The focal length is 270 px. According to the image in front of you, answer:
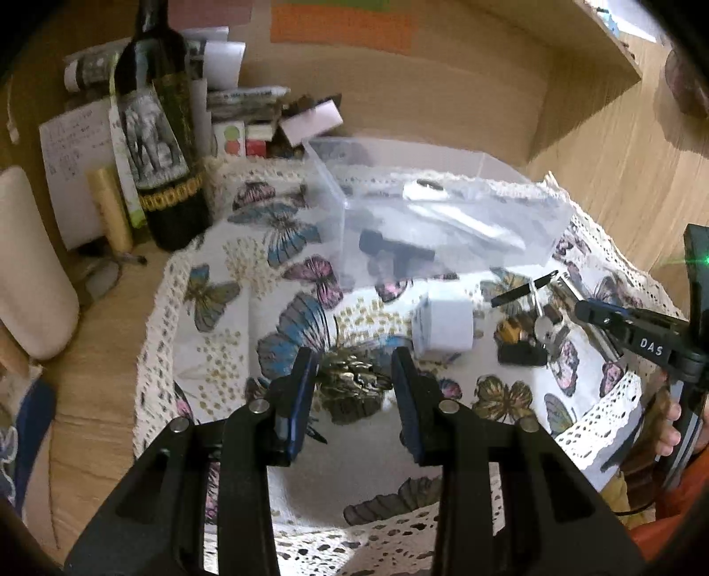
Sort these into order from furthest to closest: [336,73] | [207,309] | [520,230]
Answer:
1. [336,73]
2. [520,230]
3. [207,309]

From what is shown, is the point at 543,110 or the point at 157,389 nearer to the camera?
the point at 157,389

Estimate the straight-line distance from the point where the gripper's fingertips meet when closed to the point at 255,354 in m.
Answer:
0.060

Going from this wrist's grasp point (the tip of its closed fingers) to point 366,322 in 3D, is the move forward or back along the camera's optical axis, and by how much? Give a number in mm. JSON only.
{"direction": "forward", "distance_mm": 49}

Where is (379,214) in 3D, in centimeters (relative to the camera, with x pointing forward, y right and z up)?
(15.8, 1.5, 4.3)

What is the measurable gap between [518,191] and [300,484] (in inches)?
14.35

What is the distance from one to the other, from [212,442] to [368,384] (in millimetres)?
82

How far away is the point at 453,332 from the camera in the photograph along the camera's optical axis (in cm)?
14.7

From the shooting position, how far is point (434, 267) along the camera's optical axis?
0.212m

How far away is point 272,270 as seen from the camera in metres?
0.205

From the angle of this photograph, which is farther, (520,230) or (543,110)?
(543,110)

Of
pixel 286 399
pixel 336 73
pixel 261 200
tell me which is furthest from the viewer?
pixel 336 73

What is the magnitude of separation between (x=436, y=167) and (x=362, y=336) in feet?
0.909

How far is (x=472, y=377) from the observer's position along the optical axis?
0.514 ft

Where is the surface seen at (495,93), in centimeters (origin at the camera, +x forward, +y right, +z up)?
(35.2, 25.7, 34.9)

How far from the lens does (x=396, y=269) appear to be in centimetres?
19.9

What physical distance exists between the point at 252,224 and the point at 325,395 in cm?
17.4

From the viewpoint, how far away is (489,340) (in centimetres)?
17.9

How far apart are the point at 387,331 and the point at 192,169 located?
214mm

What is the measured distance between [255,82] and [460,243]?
0.340 m

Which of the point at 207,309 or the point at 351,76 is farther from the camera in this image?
the point at 351,76

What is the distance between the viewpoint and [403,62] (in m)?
0.302

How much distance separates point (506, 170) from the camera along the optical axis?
292 mm

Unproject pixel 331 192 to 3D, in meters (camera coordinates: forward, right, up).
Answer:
(0.160, -0.014, 0.057)

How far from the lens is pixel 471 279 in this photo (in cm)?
22.6

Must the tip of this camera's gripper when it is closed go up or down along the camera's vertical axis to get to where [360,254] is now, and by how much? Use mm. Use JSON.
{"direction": "up", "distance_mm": 55}

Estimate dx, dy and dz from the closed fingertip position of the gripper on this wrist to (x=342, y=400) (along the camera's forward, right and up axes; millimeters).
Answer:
(9, -6, -28)
